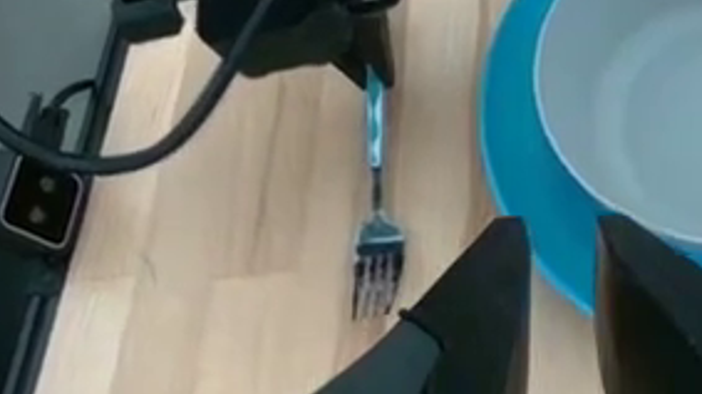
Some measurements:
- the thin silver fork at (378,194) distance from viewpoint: 39.4 centimetres.
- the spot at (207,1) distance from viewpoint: 30.1 centimetres.
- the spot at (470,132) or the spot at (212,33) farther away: The spot at (470,132).
